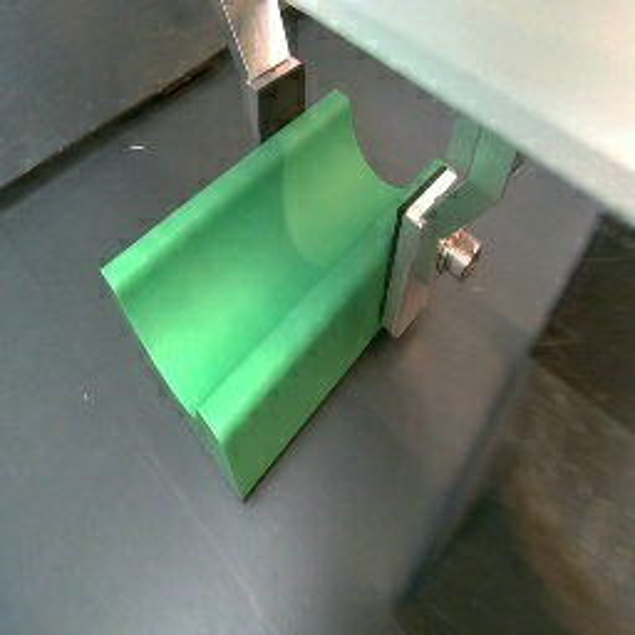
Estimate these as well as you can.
[request] What's the range from the camera to the point at 569,574, in cm? Roughly is fine. Number only.
[reply] 10
[request] What's the z-distance of the point at 254,189 from the camera, in cm? Roughly is fine. Number only.
[reply] 15
[request] Give me the depth of the point at 504,472. In cm, please. Roughly is fine. Number only.
[reply] 11
[request] For this image, determine the depth of the point at 408,435. In cm, please. Roughly is fine. Number only.
[reply] 13
[request] Compute the depth of the point at 187,532 in camera coordinates. In cm, please. Roughly is fine. Number only.
[reply] 11
[request] I need to know if the point at 150,492 is closer than 20cm to the camera. True or false?
[reply] True
